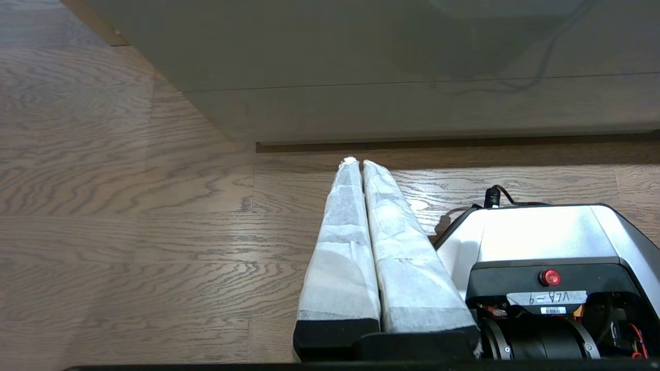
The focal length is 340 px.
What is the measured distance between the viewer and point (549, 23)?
44.9cm

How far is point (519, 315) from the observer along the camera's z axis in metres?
0.564

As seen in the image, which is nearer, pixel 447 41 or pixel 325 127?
pixel 447 41

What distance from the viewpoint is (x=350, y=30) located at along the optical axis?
45.9cm

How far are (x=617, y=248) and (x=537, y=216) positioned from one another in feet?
0.448

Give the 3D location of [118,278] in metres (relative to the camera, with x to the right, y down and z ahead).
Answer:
(-0.546, 0.225, 0.859)

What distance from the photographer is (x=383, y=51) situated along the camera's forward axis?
1.662 feet

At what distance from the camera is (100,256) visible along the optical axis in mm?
874

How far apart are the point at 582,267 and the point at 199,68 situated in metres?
0.714

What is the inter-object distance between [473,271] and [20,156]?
3.982ft

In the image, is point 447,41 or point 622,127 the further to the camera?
point 622,127

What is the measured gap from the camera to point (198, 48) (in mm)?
492

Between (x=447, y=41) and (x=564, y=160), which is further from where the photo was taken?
(x=564, y=160)

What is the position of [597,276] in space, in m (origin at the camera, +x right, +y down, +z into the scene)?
(0.446, 0.144, 0.560)

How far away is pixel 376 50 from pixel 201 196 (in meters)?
0.605

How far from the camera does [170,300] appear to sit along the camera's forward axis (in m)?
0.837

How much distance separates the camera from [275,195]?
876 millimetres

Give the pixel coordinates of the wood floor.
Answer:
(129,206)
